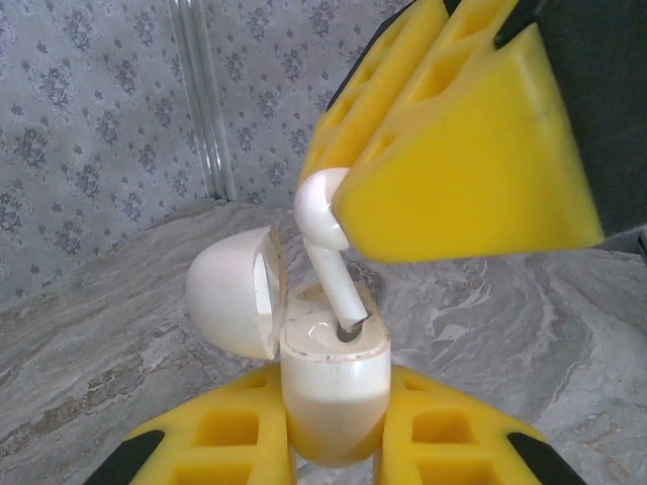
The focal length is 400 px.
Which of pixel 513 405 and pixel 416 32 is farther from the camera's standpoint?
pixel 513 405

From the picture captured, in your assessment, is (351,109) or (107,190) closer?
(351,109)

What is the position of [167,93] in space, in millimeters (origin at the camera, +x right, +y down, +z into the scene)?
(-281, -261, 688)

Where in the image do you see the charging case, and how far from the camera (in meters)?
[334,389], 0.063 meters

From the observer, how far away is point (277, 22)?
0.64 meters

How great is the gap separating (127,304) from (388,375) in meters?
0.47

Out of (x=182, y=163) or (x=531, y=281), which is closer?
(x=531, y=281)

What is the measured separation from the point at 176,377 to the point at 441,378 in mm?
239

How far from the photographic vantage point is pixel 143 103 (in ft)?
2.12

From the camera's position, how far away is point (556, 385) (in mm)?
331

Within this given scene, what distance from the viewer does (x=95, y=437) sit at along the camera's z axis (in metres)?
0.31

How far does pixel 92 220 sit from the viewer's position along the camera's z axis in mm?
590

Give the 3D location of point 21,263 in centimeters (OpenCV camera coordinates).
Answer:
(-39.6, 2.6, 50.7)

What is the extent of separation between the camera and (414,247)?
63 mm

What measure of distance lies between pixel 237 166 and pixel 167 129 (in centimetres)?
15.3

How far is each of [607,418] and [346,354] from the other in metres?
0.34

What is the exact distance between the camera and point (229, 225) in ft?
2.12

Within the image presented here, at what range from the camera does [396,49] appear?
89 millimetres
